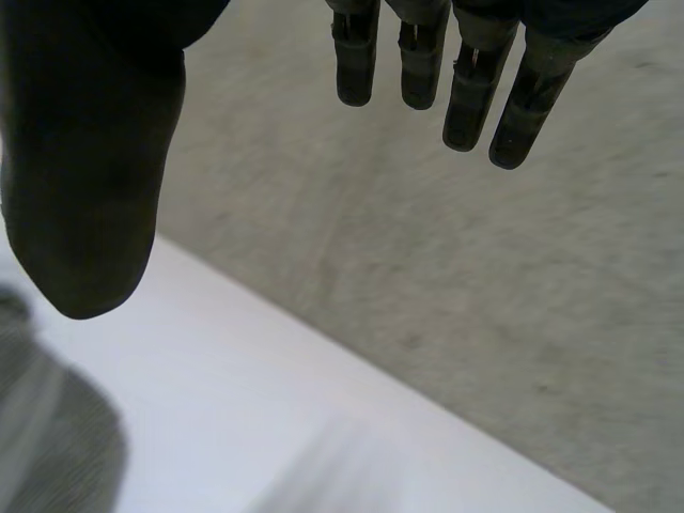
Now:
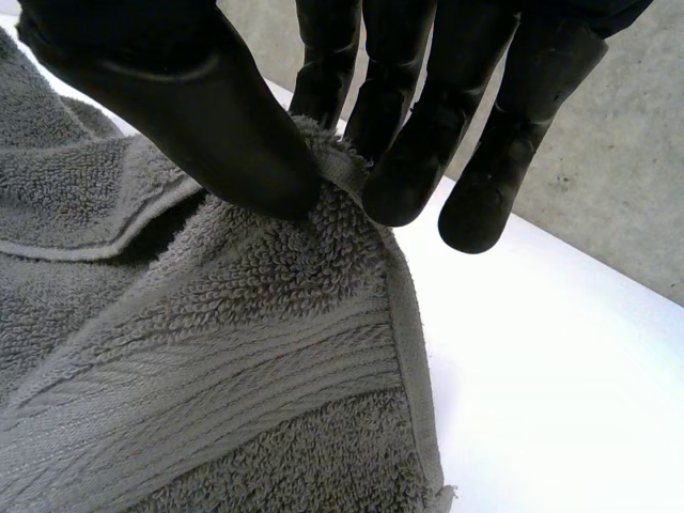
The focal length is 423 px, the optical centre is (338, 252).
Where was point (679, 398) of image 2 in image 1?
out of view
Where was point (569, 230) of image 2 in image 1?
[421, 382]
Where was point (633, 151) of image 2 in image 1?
[461, 317]
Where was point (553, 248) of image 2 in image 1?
[406, 403]
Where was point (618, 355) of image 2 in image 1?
out of view
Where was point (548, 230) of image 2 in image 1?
[404, 382]
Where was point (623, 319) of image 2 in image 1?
[461, 478]
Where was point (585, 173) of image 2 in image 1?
[428, 333]
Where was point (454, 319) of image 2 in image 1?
out of view
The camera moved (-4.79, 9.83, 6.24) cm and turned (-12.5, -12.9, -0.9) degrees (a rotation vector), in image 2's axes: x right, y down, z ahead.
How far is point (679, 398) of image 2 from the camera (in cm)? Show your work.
In image 1: out of view, so can't triangulate
Depth by eye ≈ 37.3 cm
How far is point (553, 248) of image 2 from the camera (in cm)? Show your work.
In image 1: (406, 403)
Lens distortion: small
Without the rotation = (406, 403) rotated by (12.5, 12.9, 0.9) degrees = (501, 313)
Shift in y = 313 - 248 = 65 px
Pixels from centre = 313 - 252 = 61 px
Depth = (focal length * move down - pixels from centre * move ahead) / shift = (423 * 9.83 - 61 * 6.24) / 65 = (4158.09 - 380.64) / 65 = 3777.45 / 65 = 58.1 cm
